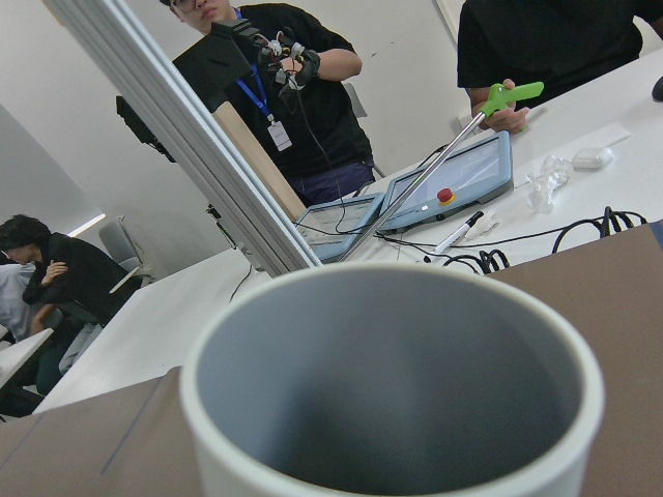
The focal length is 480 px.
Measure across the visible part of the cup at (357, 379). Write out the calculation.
Real span ≈ 8.9 cm
Edges: (182, 379), (601, 379)
Span in pixels = 601 - 182 = 419 px
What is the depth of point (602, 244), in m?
0.53
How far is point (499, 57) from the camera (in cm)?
124.6
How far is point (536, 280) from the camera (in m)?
0.54
